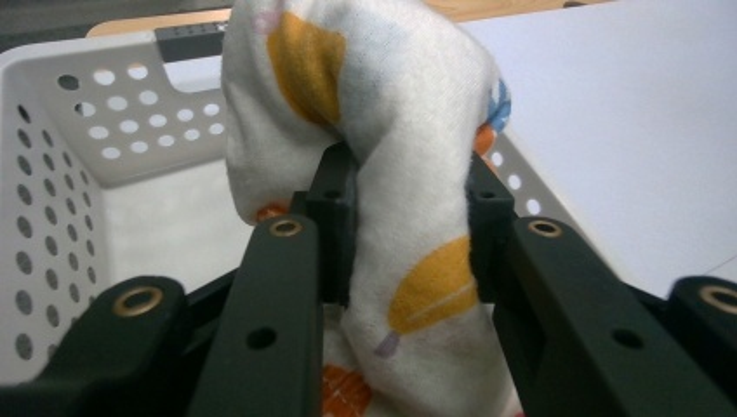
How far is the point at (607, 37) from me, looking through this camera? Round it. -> The camera is 41 cm from the point at (607, 37).
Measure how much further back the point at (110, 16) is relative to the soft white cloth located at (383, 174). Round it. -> 124 cm more distance.
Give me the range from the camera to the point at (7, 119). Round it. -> About 15 cm.
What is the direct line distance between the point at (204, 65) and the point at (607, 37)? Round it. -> It's about 41 cm.
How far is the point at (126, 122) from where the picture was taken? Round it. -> It's 20 cm away.
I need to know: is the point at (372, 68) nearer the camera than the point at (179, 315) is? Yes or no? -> no
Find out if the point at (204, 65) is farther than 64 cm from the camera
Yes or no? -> no
